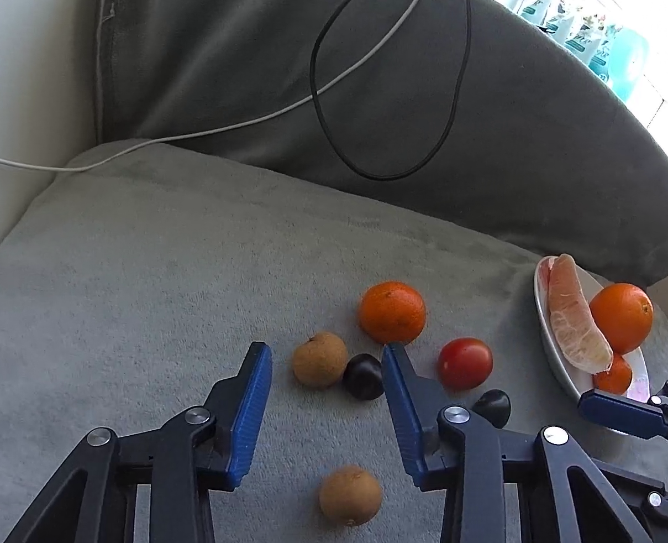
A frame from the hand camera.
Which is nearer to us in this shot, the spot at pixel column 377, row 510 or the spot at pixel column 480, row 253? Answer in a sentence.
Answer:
Measured from the camera, the closer of the spot at pixel column 377, row 510 and the spot at pixel column 480, row 253 is the spot at pixel column 377, row 510.
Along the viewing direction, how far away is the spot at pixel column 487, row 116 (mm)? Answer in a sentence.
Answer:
From where the picture was taken, the spot at pixel column 487, row 116 is about 238mm away.
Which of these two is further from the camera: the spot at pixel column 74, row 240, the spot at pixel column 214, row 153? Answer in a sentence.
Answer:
Of the spot at pixel column 74, row 240 and the spot at pixel column 214, row 153, the more distant from the viewpoint is the spot at pixel column 214, row 153.
